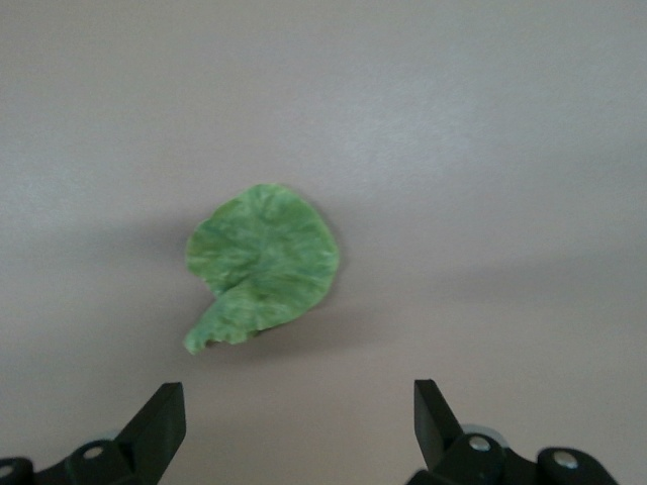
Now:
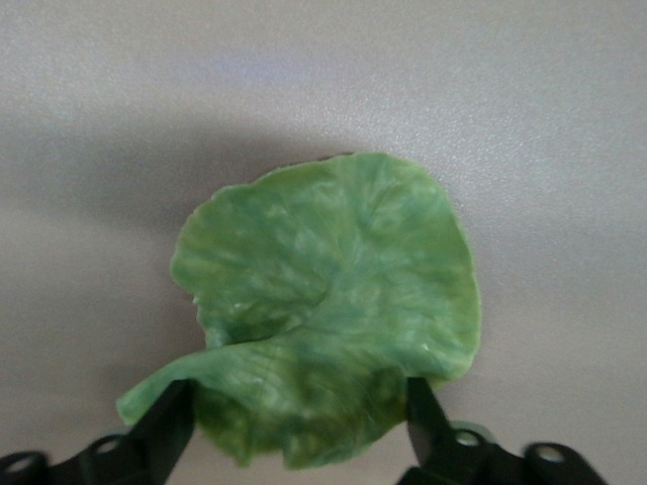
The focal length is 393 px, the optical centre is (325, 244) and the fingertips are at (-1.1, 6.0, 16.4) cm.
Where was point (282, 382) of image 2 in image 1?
[249, 296]
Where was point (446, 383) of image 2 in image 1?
[333, 274]
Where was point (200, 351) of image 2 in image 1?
[213, 302]
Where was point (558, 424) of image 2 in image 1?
[401, 277]
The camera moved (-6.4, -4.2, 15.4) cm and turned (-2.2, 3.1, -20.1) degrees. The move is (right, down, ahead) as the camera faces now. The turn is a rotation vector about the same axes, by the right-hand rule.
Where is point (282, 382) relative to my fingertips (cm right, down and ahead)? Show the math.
Match in image 1: (249, 296)
Lens distortion: small
Corrected for the turn = (249, 296) rotated by (2.2, -3.1, 20.1) degrees = (217, 248)
Shift in y = 248 - 382 = -134 px
Pixels from centre = 248 - 244 = 4 px
Depth = (focal length * move down - pixels from centre * move ahead) / shift = (393 * (-4.2) - 4 * 15.4) / (-134) = (-1650.6 - 61.6) / (-134) = -1712.2 / (-134) = 12.8 cm
Right of the camera = (x - centre x) * depth / focal length = (282 - 325) * 12.8 / 393 = -1.4 cm
Down from the camera = (y - centre y) * depth / focal length = (382 - 244) * 12.8 / 393 = 4.5 cm
Offset = (right, down, depth) - fingertips = (-1.4, 4.5, 12.8) - (-1.1, 6.0, 16.4) = (-0.3, -1.5, -3.6) cm
Is that point where the fingertips would close? no
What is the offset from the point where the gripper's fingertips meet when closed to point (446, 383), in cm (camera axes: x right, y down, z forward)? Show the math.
Match in image 1: (333, 274)
Lens distortion: small
Corrected for the turn = (333, 274) rotated by (2.2, -3.1, 20.1) degrees = (304, 256)
Shift in x = 304 - 446 = -142 px
Pixels from centre = 304 - 325 = -21 px
Depth = (focal length * move right - pixels from centre * move ahead) / shift = (393 * (-6.4) - (-21) * 15.4) / (-142) = (-2515.2 - (-323.4)) / (-142) = -2191.8 / (-142) = 15.4 cm
Right of the camera = (x - centre x) * depth / focal length = (446 - 325) * 15.4 / 393 = 4.7 cm
Down from the camera = (y - centre y) * depth / focal length = (383 - 244) * 15.4 / 393 = 5.4 cm
Offset = (right, down, depth) - fingertips = (4.7, 5.4, 15.4) - (-1.1, 6.0, 16.4) = (5.8, -0.6, -1.0) cm
Is that point where the fingertips would close? no
